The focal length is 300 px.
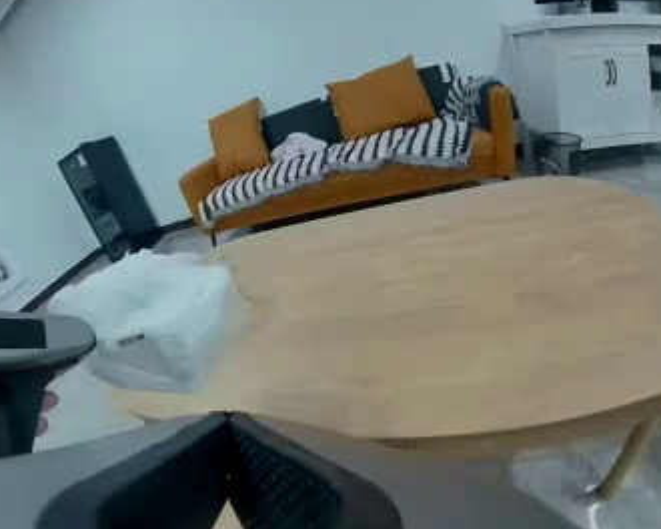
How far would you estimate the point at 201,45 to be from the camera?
5.428 feet

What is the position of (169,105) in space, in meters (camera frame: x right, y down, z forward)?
(-1.129, -1.217, 1.878)

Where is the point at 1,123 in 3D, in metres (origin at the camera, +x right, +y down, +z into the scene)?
(-2.843, -1.363, 1.533)

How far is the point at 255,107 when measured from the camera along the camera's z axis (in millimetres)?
1834

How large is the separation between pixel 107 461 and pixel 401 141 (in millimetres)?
1524

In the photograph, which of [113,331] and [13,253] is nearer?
[113,331]

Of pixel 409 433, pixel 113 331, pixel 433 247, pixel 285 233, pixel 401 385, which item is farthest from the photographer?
pixel 285 233

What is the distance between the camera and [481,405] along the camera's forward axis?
26.6cm

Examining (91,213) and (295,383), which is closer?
(295,383)

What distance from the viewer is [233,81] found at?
5.889ft

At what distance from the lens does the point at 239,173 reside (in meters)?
1.808

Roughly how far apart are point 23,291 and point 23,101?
1918 millimetres

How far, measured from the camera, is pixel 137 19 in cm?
151.4

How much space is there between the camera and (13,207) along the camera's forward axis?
5.601 feet

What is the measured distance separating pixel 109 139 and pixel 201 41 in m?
1.126

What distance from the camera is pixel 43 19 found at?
137.4 cm

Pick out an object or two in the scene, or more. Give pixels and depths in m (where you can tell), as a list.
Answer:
- packet (153,309): 0.169 m
- white cabinet (601,79)

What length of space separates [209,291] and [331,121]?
6.076 feet
